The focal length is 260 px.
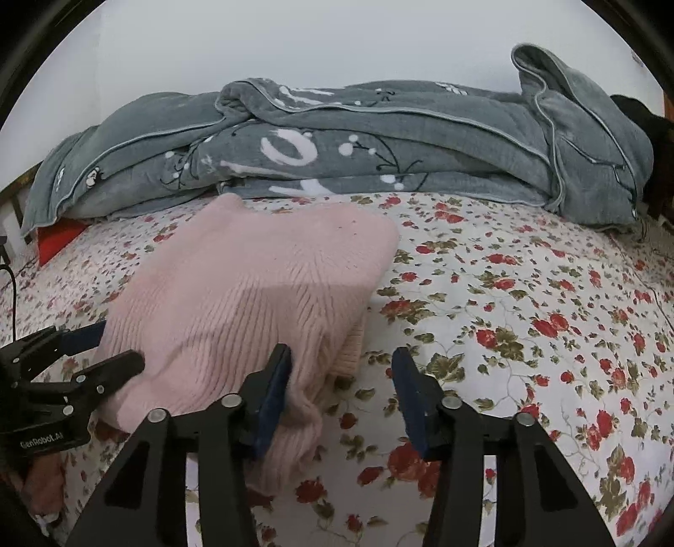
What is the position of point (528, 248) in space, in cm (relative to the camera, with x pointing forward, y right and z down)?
(23.2, 20.6, -4.2)

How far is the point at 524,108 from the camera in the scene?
12.01 inches

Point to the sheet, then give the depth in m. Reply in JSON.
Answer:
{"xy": [526, 315], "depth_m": 0.160}

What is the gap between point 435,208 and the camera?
13.11 inches

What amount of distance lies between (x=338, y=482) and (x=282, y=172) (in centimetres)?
41.1

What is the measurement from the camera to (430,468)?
0.300 ft

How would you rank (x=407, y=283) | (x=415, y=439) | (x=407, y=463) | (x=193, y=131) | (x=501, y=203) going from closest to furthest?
(x=415, y=439)
(x=407, y=463)
(x=407, y=283)
(x=501, y=203)
(x=193, y=131)

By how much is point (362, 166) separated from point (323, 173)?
6.2 centimetres

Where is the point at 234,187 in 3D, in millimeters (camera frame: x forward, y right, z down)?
(425, -198, -181)

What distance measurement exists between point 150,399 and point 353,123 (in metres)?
0.413

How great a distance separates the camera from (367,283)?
0.147m

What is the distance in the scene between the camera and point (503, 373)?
0.413ft

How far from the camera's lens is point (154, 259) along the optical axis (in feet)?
0.588

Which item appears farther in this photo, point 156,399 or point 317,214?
point 317,214

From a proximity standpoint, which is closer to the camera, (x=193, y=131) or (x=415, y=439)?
(x=415, y=439)

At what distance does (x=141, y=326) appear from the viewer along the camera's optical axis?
5.27 inches

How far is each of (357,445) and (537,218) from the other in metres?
0.399

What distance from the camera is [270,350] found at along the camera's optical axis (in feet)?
0.381
